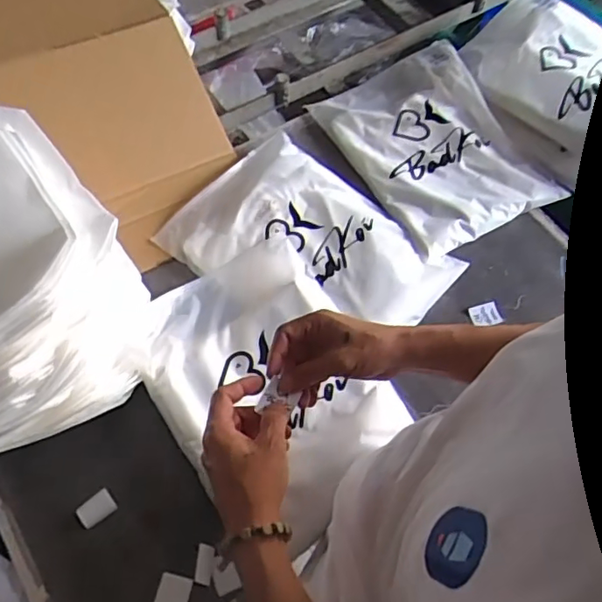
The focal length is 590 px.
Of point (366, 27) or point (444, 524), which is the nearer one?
point (444, 524)

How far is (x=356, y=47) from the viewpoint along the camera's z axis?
2020 millimetres

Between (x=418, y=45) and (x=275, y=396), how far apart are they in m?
0.765

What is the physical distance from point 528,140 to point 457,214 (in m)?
0.179

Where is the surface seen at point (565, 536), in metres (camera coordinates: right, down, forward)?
(0.108, 0.096, 0.239)

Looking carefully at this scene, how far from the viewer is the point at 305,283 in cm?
77.6

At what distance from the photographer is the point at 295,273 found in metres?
0.784

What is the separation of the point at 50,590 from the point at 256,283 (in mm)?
433

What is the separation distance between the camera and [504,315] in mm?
812

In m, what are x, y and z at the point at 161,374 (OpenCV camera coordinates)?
(-0.169, 0.090, 0.710)

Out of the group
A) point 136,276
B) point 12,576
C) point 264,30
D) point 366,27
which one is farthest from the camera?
point 366,27

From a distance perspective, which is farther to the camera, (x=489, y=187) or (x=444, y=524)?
(x=489, y=187)

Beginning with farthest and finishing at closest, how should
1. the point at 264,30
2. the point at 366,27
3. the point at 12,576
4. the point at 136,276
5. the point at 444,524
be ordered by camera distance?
the point at 366,27 → the point at 264,30 → the point at 136,276 → the point at 12,576 → the point at 444,524

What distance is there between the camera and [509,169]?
0.885 meters

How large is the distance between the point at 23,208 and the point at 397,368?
45.7cm

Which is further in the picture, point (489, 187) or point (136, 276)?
point (489, 187)

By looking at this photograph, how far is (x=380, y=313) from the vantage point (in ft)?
2.544

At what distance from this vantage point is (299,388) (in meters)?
0.555

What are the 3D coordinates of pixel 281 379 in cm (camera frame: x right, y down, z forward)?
(-1.9, 7.5, 55.8)

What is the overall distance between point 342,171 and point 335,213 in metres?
0.081

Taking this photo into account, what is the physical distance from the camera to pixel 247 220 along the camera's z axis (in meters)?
0.831

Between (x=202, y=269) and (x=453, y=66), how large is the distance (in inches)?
20.63

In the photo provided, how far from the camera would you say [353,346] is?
54.0cm
